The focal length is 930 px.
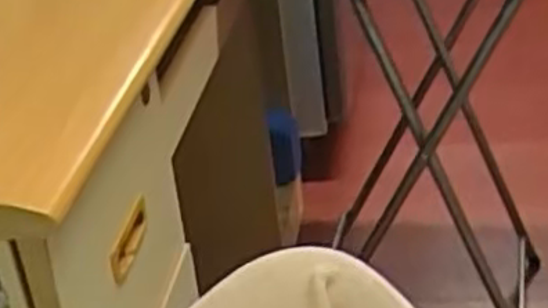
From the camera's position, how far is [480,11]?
1.50 meters

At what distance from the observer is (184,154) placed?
190.6cm

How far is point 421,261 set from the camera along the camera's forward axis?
1.78m

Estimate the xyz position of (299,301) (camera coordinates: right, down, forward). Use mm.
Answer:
(10, 59, 369)

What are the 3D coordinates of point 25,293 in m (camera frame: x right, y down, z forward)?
(-0.173, 0.098, 0.661)

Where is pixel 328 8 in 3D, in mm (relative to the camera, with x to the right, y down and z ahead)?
(105, -278, 1767)

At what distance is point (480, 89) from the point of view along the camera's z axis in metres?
2.17

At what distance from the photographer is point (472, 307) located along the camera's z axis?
5.508 feet

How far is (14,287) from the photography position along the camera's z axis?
0.66 m

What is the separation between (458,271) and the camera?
1.79 m

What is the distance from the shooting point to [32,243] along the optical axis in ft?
2.00

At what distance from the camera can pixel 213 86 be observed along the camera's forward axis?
1703 millimetres
